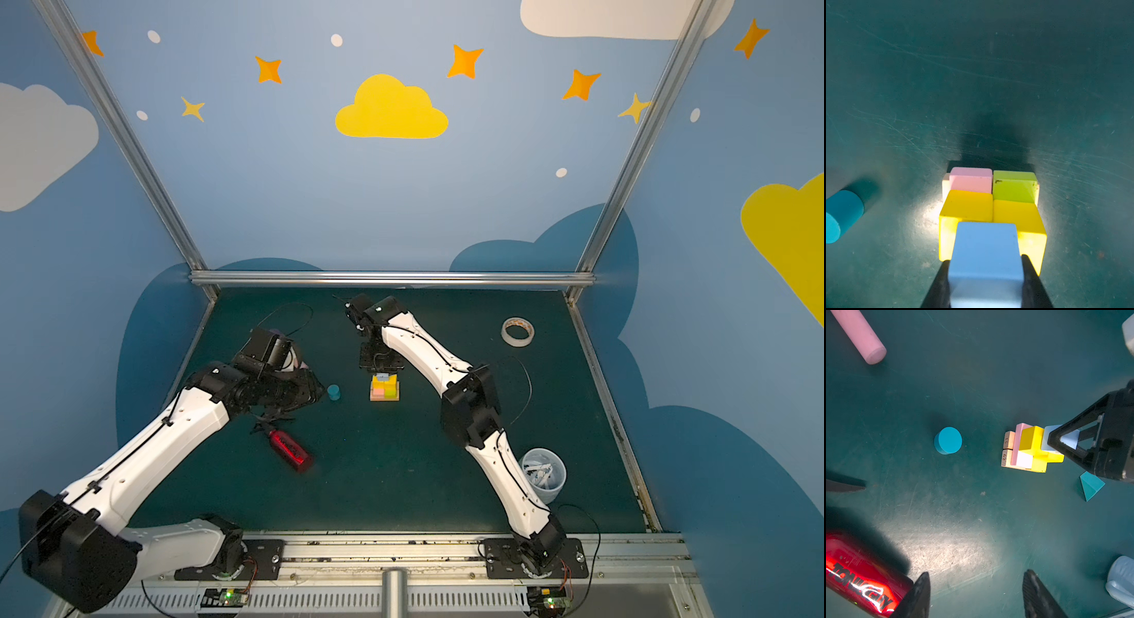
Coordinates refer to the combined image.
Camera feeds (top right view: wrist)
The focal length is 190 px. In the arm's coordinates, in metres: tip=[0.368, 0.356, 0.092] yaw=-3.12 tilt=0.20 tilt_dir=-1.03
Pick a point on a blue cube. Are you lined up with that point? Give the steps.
Blue cube: pixel (985, 280)
Where the gripper would land: (976, 268)
Gap right in the picture ≈ 0.005 m
Gap up in the picture ≈ 0.013 m (measured in the arm's xy plane; from this camera angle, the point appears below the landing spot)
Picture right, in the arm's axes = (cos(yaw), sin(yaw)) = (cos(-3.12), sin(-3.12)) = (-1.000, -0.022)
Picture up, in the arm's axes = (-sin(yaw), cos(yaw)) = (0.022, -1.000)
Move = gap right * picture right + gap up * picture up = 0.005 * (-1.000, -0.022) + 0.013 * (0.022, -1.000) = (-0.005, -0.013) m
Goal = tip + move = (0.368, 0.356) + (-0.005, -0.013) = (0.363, 0.343) m
Length of the move = sqrt((-0.005)^2 + (-0.013)^2) = 0.014 m
Lined up (within 0.02 m)? 0.014 < 0.02, so yes
